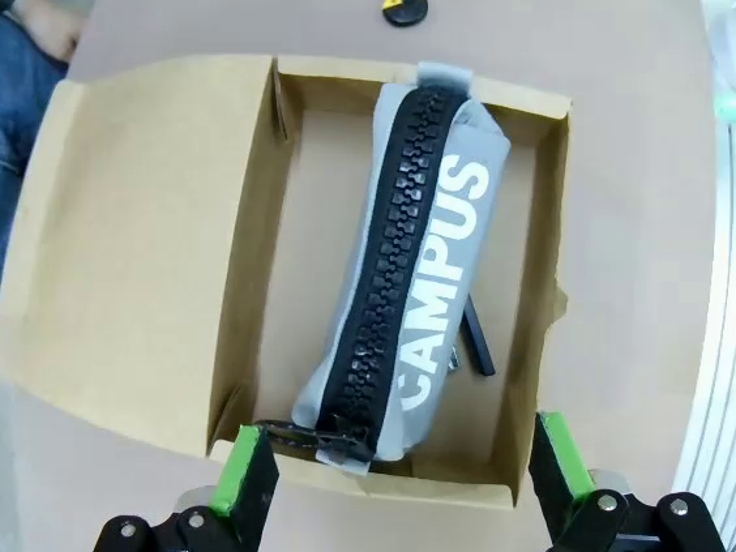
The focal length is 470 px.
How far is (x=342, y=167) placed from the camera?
323 mm

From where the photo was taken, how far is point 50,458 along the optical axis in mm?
364

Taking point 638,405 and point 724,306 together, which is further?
point 724,306

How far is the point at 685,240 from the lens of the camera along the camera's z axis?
30.0 cm

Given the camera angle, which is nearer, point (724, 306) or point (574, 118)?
point (574, 118)

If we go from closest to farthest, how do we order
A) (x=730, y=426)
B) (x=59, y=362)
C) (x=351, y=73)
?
(x=351, y=73)
(x=59, y=362)
(x=730, y=426)

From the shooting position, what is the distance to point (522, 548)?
31.9cm

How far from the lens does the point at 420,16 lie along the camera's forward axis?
0.309 metres

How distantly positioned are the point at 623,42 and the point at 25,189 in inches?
18.62

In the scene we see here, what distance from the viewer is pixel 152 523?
352 millimetres

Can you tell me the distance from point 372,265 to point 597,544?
0.162 meters

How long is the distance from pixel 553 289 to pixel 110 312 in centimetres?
26.5

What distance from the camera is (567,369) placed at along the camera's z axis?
313 millimetres

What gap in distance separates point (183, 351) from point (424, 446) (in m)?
0.180

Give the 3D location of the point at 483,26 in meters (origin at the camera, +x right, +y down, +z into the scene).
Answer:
(0.085, -0.185, 0.310)

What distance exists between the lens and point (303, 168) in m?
0.326

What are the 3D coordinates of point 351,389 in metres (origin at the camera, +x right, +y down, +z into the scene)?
(-0.008, 0.054, 0.222)

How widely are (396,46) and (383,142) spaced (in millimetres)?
142

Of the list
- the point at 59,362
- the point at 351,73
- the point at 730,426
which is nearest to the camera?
the point at 351,73

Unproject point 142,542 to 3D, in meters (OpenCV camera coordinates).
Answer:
(-0.047, 0.055, 0.080)

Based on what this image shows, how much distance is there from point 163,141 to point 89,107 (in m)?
0.093

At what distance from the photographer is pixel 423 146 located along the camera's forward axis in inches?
8.61

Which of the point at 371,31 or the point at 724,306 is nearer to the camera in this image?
the point at 371,31
